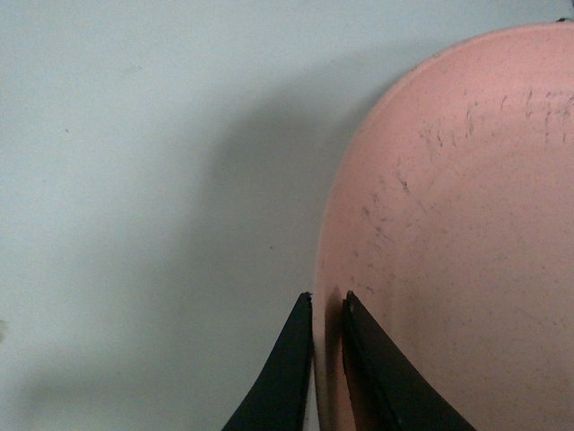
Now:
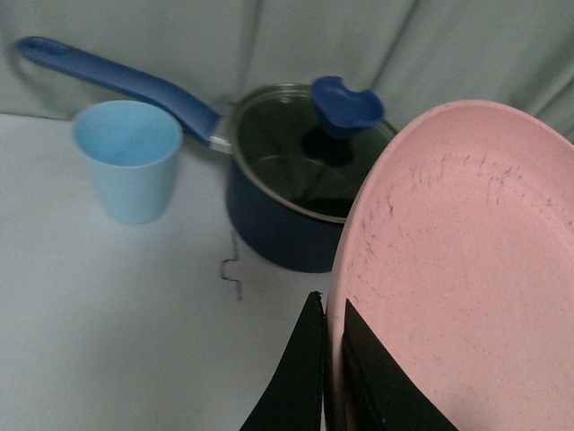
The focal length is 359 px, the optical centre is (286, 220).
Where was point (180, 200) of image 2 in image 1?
out of view
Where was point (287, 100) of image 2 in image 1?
out of view
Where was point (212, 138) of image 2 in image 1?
out of view
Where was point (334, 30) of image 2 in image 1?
out of view
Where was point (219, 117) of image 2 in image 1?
out of view
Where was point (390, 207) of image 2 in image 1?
moved
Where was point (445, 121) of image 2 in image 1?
moved
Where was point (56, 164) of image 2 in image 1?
out of view
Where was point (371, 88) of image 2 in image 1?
out of view
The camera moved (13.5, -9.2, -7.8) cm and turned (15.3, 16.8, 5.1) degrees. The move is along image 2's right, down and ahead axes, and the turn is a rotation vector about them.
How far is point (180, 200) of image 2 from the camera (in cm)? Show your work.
Match in image 1: out of view, so can't triangulate
Depth ≈ 35.0 cm
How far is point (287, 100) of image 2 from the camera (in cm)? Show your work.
Match in image 1: out of view, so can't triangulate
Depth ≈ 32.7 cm
